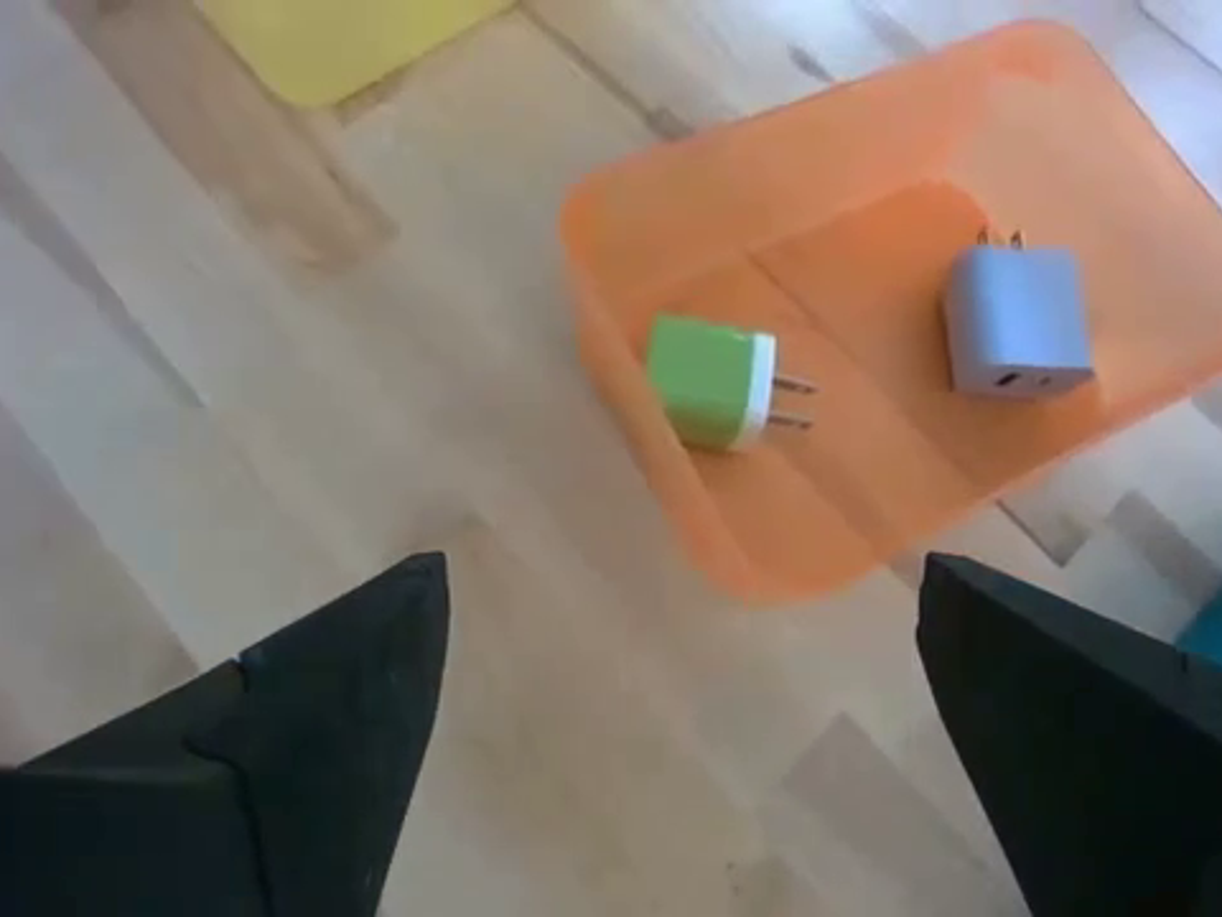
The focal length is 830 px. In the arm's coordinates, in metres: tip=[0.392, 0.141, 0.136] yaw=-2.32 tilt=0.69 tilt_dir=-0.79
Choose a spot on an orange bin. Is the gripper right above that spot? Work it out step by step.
Orange bin: pixel (1141, 306)
Where the gripper would land: (643, 680)
Offset right in the image ≈ 0.190 m
Offset up in the image ≈ 0.137 m
Image right, in the arm's axes = (cos(yaw), sin(yaw)) = (cos(-2.32), sin(-2.32)) = (-0.681, -0.732)
Image up, in the arm's axes = (-sin(yaw), cos(yaw)) = (0.732, -0.681)
Move = offset right * image right + offset up * image up = 0.190 * (-0.681, -0.732) + 0.137 * (0.732, -0.681) = (-0.029, -0.232) m
New position = tip + move = (0.392, 0.141) + (-0.029, -0.232) = (0.363, -0.091) m
Distance to move = sqrt((-0.029)^2 + (-0.232)^2) = 0.234 m
Lined up (within 0.02 m)? 0.234 >= 0.02, so no
